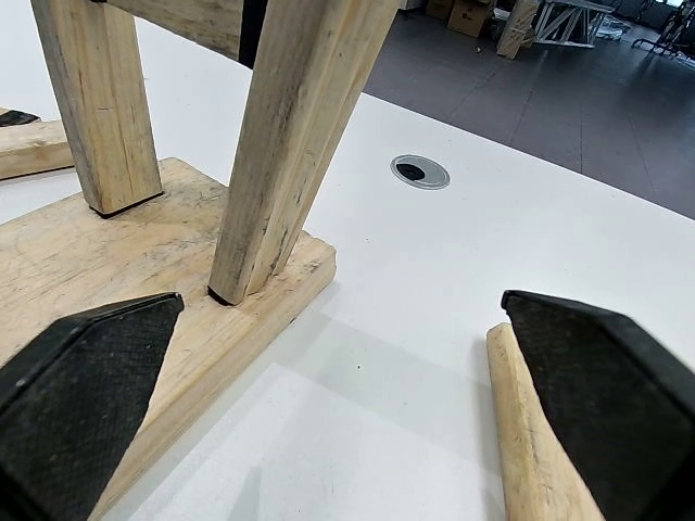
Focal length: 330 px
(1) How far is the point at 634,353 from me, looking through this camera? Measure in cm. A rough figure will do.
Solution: ~6 cm
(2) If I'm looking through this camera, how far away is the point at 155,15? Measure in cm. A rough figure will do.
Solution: ~12 cm
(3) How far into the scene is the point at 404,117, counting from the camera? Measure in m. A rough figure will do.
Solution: ~0.40 m
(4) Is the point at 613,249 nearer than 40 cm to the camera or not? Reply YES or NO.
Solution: YES
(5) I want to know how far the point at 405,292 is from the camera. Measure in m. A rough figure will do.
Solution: ~0.21 m
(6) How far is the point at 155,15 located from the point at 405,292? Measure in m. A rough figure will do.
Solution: ~0.18 m
